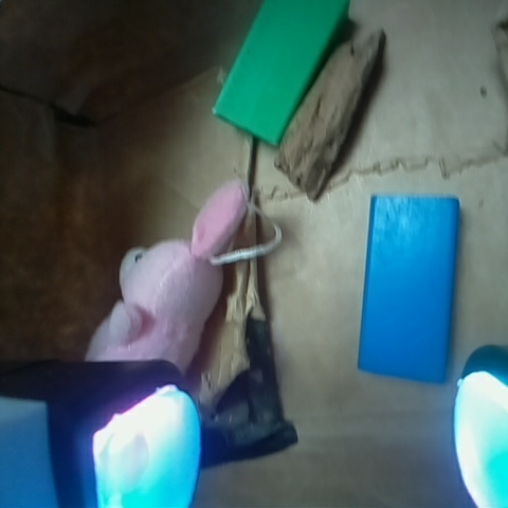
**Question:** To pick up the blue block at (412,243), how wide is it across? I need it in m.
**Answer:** About 0.029 m

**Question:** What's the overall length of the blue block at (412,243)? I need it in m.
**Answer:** About 0.060 m

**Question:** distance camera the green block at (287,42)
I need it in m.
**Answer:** About 0.129 m

